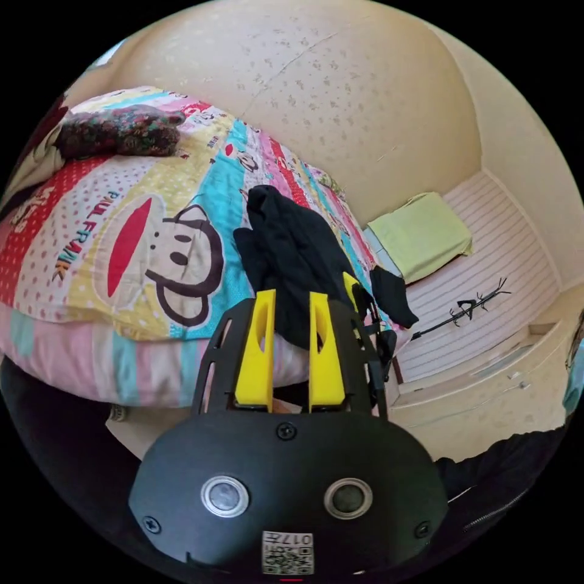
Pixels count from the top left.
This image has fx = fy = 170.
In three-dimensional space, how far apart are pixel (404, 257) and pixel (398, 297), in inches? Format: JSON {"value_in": 59.3}
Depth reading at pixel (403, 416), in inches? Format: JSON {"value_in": 47.5}
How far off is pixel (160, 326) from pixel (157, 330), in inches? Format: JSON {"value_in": 0.3}
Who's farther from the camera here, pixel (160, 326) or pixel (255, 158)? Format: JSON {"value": "pixel (255, 158)"}
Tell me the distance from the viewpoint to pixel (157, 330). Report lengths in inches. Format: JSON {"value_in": 5.7}
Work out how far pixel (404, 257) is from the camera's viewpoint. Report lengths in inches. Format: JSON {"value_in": 76.0}
